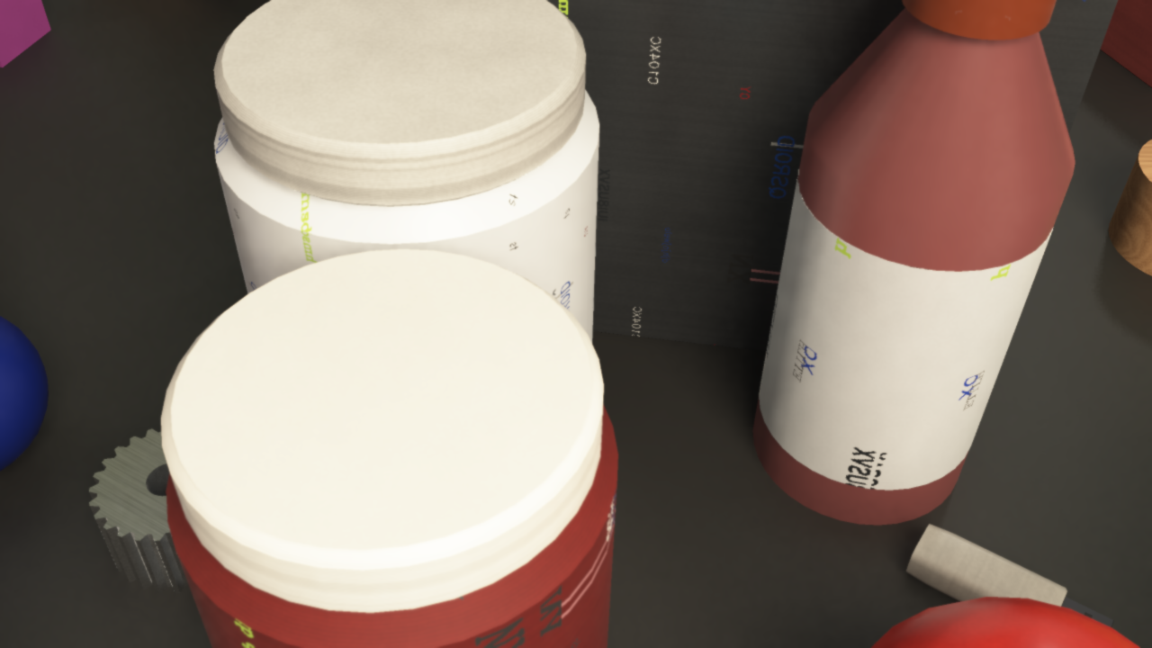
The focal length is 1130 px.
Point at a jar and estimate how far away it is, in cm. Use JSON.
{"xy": [394, 462], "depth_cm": 17.8}
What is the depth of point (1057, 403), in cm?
34.0
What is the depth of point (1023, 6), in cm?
21.9
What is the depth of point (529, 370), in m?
0.193
